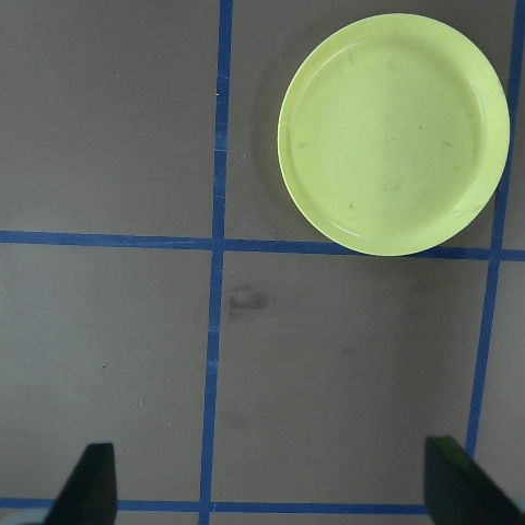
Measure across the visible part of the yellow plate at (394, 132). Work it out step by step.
Physical size ≈ 18.6 cm
Edges: (277, 135), (509, 135)
Apparent size = 509 - 277 = 232 px
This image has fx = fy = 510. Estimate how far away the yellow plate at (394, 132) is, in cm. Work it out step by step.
Distance from the camera = focal length × physical size / apparent size = 510 × 18.6 / 232 = 40.9 cm
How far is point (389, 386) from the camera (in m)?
0.447
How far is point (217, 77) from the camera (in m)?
0.402
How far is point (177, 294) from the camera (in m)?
0.427
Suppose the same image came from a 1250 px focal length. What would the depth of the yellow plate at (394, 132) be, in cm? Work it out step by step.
Distance from the camera = focal length × physical size / apparent size = 1250 × 18.6 / 232 = 100.2 cm
